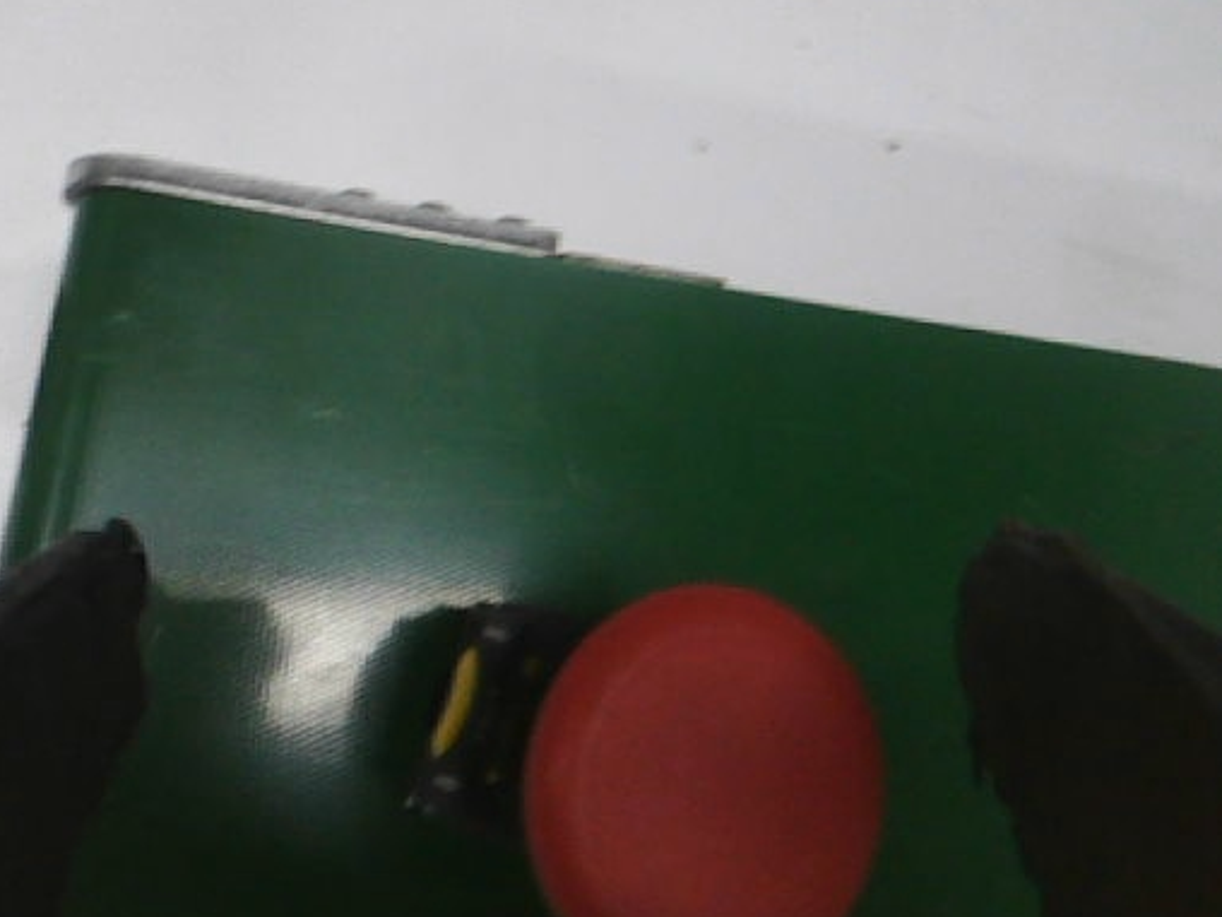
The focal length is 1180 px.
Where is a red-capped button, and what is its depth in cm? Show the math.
Position in the image: (706, 802)
Endpoints: (525, 776), (884, 776)
Apparent span = 884 − 525 = 359 px
Real span ≈ 4.1 cm
Depth = focal length × real span ÷ apparent span = 1180 × 4.1 ÷ 359 = 13.5 cm
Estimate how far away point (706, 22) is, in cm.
30.5
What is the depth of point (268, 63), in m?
0.272
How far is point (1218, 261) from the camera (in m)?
0.330
